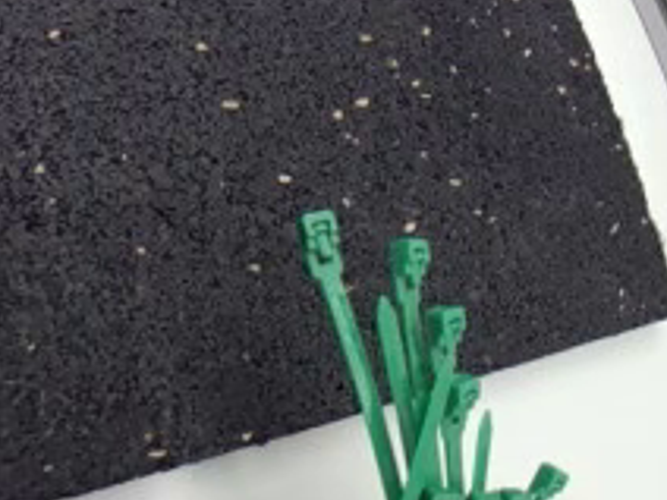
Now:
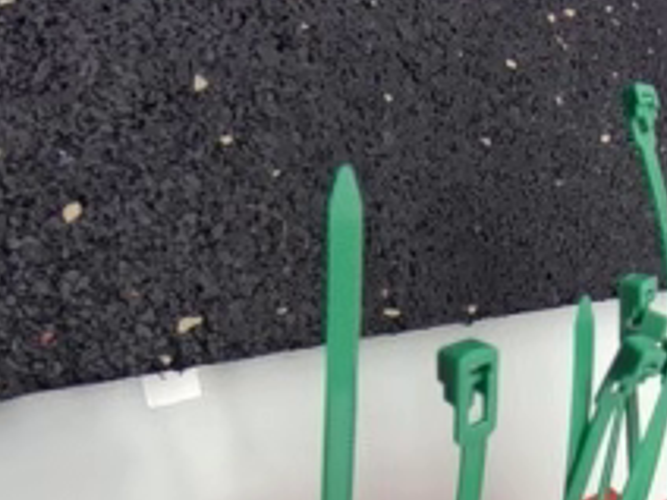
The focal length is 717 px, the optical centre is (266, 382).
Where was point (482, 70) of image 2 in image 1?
[249, 194]
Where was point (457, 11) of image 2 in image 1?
[219, 139]
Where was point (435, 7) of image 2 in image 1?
[194, 143]
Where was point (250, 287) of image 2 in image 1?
[17, 452]
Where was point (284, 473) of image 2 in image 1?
out of view
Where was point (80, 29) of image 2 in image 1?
out of view
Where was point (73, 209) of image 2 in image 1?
out of view
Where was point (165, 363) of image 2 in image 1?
out of view
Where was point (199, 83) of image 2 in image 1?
out of view
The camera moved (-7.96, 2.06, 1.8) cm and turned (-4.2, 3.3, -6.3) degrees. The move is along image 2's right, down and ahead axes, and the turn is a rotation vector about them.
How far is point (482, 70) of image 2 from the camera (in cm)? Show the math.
In image 1: (249, 194)
Lens distortion: too large to triangulate
Depth by eye ≈ 20.5 cm
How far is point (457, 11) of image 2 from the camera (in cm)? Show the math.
In image 1: (219, 139)
Lens distortion: too large to triangulate
Depth by eye ≈ 20.1 cm
